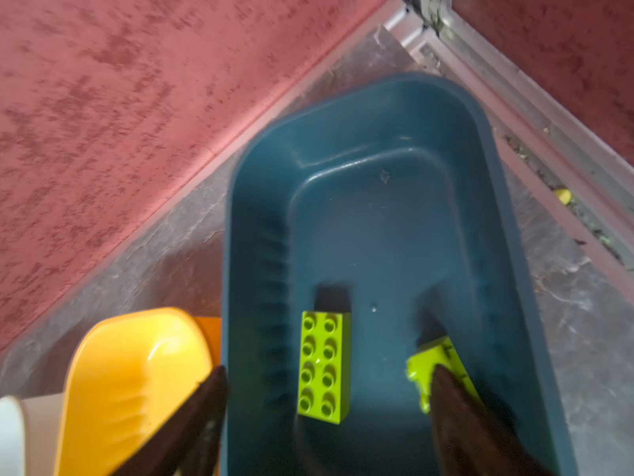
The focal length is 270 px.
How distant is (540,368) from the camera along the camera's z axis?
0.332 feet

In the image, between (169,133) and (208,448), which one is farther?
(169,133)

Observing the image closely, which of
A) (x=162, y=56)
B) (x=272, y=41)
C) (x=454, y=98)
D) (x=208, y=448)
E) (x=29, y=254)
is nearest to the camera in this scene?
(x=208, y=448)

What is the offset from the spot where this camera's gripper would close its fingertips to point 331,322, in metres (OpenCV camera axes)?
(0.009, 0.006, 0.090)

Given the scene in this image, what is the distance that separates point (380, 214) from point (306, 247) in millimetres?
66

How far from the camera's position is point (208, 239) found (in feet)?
0.940

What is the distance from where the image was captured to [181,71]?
241 millimetres

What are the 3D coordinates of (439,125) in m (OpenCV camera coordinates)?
(0.077, -0.066, 0.163)

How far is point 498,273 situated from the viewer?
13.0 centimetres

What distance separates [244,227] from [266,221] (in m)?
0.024

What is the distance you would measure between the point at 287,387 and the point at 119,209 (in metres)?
0.293

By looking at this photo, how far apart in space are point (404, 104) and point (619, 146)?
16.8cm

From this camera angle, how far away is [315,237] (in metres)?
0.223

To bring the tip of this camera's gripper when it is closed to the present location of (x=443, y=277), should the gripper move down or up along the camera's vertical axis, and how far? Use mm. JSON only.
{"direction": "up", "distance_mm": 24}

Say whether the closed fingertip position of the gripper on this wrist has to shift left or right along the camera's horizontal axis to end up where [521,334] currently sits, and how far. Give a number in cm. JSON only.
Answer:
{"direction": "right", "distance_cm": 8.6}

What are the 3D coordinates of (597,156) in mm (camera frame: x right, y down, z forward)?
(214, -58, 196)

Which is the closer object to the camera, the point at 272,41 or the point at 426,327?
the point at 426,327

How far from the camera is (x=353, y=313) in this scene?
198 millimetres

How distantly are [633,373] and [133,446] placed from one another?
375 mm

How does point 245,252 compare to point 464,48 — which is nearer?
point 245,252

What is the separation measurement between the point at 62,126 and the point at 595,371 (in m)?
0.414

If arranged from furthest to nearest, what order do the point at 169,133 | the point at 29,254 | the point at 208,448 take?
the point at 29,254
the point at 169,133
the point at 208,448

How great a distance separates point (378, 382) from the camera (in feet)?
0.598

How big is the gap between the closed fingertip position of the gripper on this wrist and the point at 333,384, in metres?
0.091

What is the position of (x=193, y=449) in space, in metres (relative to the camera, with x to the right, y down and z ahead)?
(-0.034, 0.055, 0.077)

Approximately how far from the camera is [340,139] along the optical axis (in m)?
0.195

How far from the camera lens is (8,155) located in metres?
0.235
